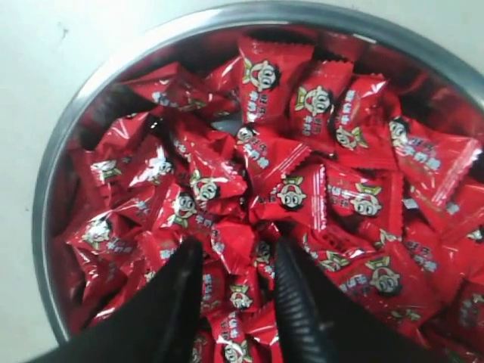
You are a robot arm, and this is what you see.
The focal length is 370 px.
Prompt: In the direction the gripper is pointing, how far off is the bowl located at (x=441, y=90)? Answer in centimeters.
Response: Approximately 3.4 cm.

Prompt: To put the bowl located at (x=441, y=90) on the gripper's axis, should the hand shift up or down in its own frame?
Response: Up.

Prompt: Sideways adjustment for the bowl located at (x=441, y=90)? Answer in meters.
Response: 0.073 m to the right.

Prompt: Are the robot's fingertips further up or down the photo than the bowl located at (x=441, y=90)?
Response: Down.

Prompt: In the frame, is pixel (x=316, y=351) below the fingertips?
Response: Yes.

